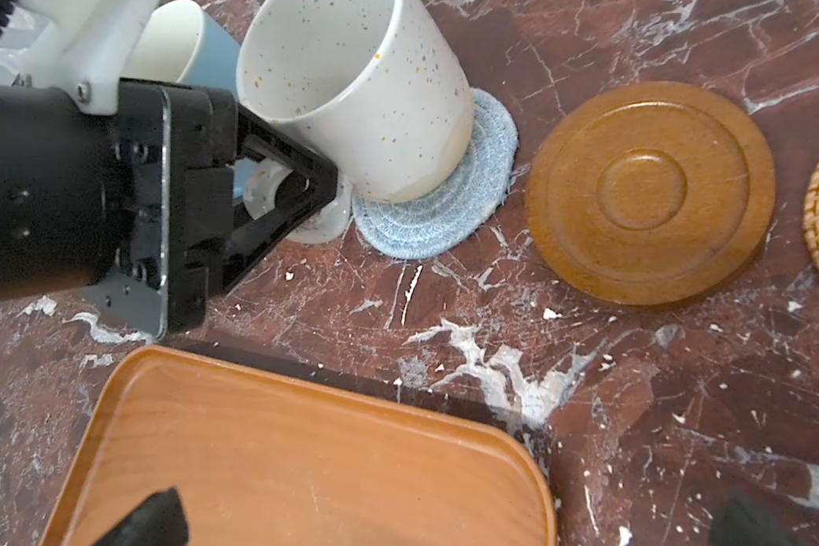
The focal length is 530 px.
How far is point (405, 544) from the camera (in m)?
0.239
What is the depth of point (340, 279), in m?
0.321
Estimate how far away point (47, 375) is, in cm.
41.3
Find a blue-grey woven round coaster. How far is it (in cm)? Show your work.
Location: (434, 227)
Edges: (375, 249), (514, 123)
Size in pixels = √((514 - 375)² + (249 - 123)²) = 188 px
Physical size ≈ 10.4 cm
Distance from the camera = focal length · physical size / size in pixels = 530 · 10.4 / 188 = 29.3 cm
